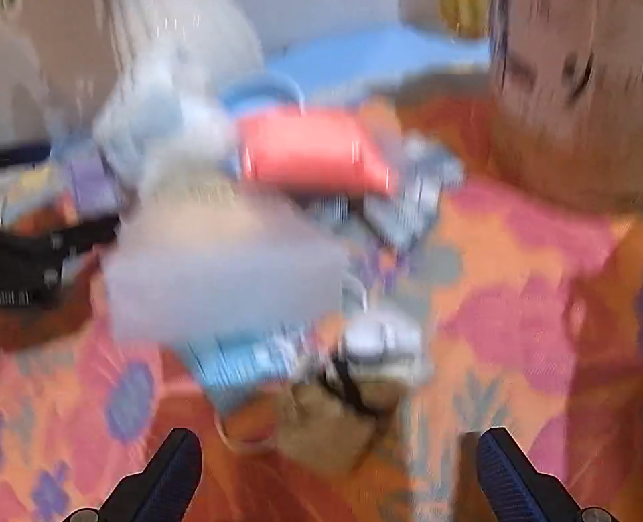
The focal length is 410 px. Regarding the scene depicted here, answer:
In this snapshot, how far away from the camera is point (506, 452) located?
8.6cm

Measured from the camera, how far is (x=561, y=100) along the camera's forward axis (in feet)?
0.398

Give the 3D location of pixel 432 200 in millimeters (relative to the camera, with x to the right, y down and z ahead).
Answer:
(47, -27, 172)

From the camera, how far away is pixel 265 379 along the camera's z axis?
135 millimetres

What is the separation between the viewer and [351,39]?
326 millimetres

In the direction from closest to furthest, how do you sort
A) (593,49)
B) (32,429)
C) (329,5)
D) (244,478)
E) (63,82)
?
(593,49)
(244,478)
(32,429)
(329,5)
(63,82)

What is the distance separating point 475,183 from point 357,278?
0.072m

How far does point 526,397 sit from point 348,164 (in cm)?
10.5

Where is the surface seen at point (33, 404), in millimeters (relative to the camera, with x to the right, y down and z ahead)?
(-161, 72, 177)

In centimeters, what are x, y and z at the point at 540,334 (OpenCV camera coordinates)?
(7.7, 2.4, 12.9)

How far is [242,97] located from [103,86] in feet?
0.880

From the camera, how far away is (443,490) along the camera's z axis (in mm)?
108

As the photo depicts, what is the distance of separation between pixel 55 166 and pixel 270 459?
35.9 centimetres

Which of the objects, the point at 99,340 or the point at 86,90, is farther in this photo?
the point at 86,90

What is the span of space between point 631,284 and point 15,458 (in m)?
0.305

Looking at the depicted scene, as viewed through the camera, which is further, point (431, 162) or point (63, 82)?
point (63, 82)

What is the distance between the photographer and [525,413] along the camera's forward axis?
0.376 feet

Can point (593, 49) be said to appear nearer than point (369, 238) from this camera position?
Yes

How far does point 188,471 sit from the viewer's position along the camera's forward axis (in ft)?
0.304

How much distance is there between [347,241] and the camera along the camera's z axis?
0.580 feet

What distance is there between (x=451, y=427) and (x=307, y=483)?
51mm

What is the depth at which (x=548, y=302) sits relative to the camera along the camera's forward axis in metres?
0.135

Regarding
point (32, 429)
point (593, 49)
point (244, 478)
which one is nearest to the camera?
point (593, 49)
